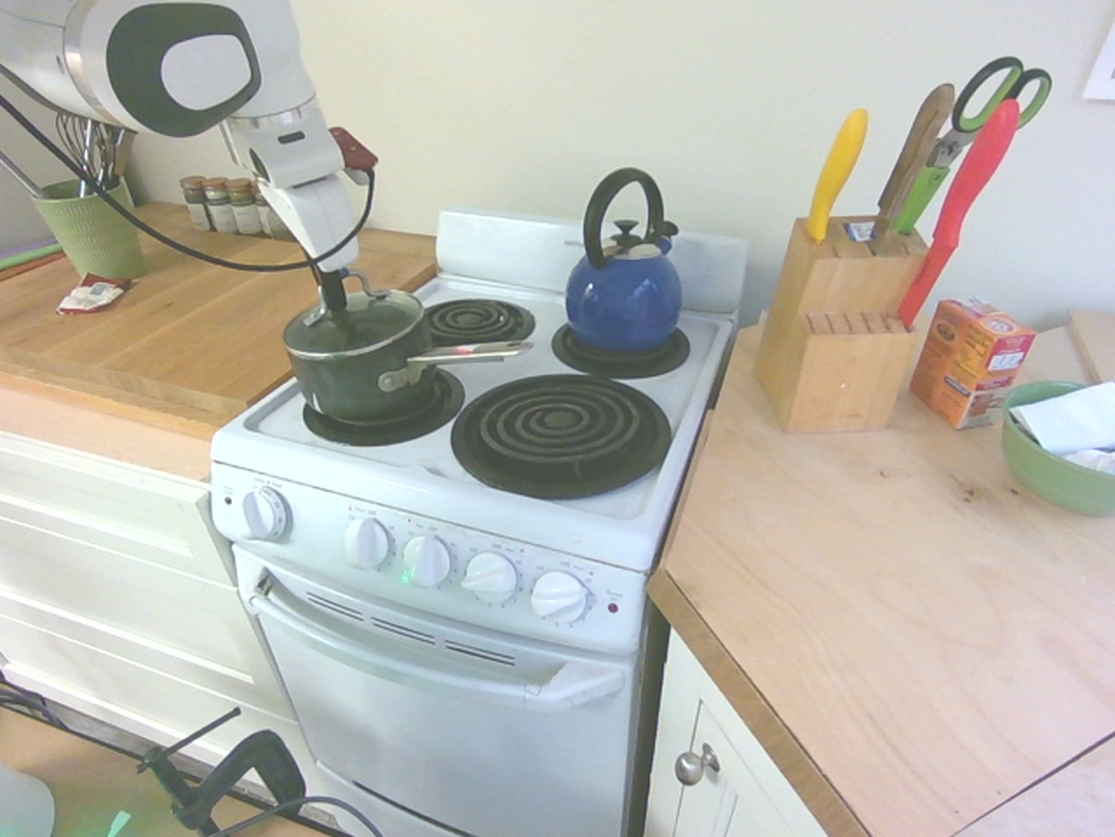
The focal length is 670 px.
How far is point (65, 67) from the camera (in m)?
0.466
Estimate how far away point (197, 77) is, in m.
0.473
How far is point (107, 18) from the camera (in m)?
0.438
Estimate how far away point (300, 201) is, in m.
0.558
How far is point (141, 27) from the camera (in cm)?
44.0
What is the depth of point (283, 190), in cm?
55.7
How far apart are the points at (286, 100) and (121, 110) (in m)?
0.126
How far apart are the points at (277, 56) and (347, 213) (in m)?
0.126
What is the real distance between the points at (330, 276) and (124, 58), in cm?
27.1
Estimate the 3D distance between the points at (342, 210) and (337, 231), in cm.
1.8
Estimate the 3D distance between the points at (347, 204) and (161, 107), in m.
0.149
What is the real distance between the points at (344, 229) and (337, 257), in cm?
2.5
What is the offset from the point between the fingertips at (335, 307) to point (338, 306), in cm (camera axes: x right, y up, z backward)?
0.6, 0.1, 0.8
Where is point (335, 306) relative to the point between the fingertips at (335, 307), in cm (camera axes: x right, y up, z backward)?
0.3, 0.0, 1.0
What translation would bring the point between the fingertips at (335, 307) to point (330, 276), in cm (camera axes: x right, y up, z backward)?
0.8, 2.5, 4.1
